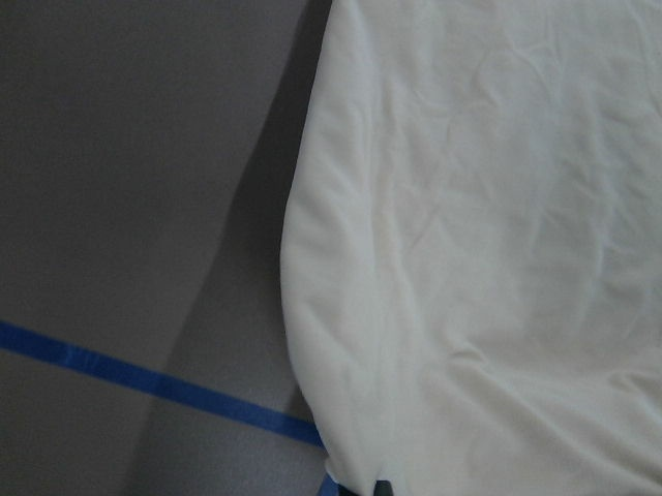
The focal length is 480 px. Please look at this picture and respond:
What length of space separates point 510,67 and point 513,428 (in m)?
0.179

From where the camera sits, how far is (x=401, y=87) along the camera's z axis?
22.7cm

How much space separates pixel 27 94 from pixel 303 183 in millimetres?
114

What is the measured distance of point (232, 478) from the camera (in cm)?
22.1

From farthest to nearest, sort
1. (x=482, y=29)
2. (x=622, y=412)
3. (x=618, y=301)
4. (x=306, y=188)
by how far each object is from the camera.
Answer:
(x=618, y=301)
(x=622, y=412)
(x=482, y=29)
(x=306, y=188)

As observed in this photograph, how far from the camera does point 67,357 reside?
19.7 centimetres

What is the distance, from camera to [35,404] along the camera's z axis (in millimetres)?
195

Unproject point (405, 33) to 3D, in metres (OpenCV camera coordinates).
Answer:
(0.035, -0.102, 0.225)

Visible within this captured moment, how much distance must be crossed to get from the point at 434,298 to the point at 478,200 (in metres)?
0.056

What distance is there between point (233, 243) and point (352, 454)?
0.355ft

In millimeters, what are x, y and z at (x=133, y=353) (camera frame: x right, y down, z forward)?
(-86, 45, 209)

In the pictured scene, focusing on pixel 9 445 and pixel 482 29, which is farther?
pixel 482 29

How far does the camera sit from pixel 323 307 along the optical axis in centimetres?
17.1

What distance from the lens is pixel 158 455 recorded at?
0.693ft

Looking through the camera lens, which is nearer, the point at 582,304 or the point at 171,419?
the point at 171,419

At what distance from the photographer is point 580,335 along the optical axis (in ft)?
0.881

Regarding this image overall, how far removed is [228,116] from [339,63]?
0.054 meters

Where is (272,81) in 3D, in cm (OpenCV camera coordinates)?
(-2.7, -7.7, 21.8)

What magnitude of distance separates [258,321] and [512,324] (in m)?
0.129

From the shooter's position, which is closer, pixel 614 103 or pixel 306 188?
pixel 306 188

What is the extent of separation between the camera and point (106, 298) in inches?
8.02

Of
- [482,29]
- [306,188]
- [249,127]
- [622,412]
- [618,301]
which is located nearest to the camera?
[306,188]

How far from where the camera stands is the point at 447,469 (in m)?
0.220
